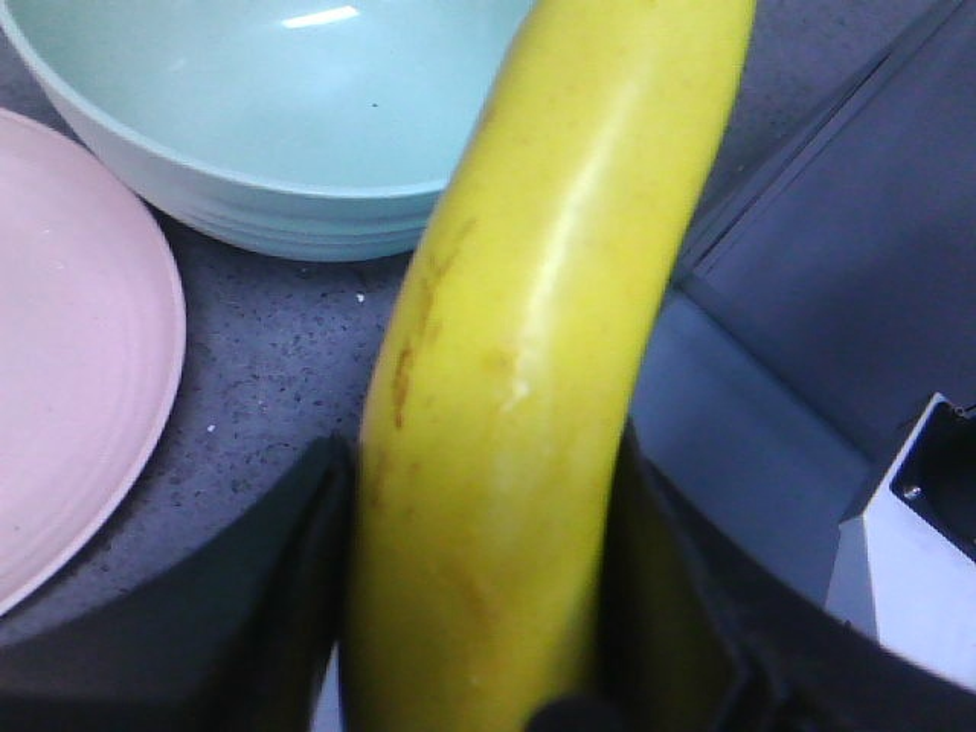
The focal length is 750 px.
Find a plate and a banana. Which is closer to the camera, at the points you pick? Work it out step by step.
Plate: at (93, 316), depth ~ 26.4 cm
Banana: at (529, 301), depth ~ 10.2 cm
Depths: 10.2 < 26.4
Answer: banana
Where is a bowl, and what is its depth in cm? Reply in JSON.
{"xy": [296, 128], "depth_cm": 31.9}
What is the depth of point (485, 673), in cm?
10.0
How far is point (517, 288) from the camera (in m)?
0.102
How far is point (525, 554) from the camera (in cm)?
10.0
